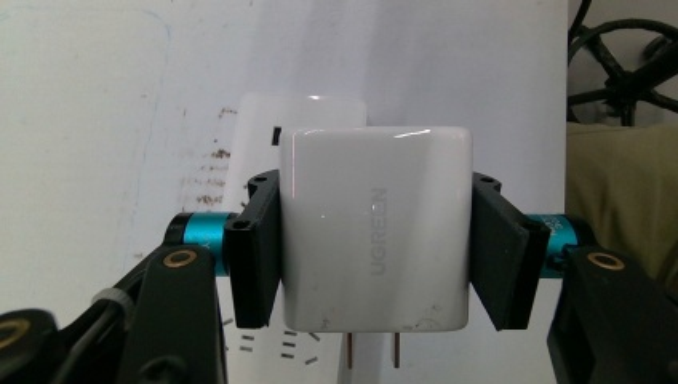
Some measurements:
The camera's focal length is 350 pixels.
[request] Determine the 3D coordinates of the UGREEN charger in the camera frame, defined as x forward, y left, z up, and express them in centimetres.
[reply] (7.3, -0.7, 0.3)
[request] Relative to the camera, what is the 3D location of the power strip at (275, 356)? Give three values in centimetres along the axes x forward, y left, z up.
[reply] (20.1, 3.7, -9.5)
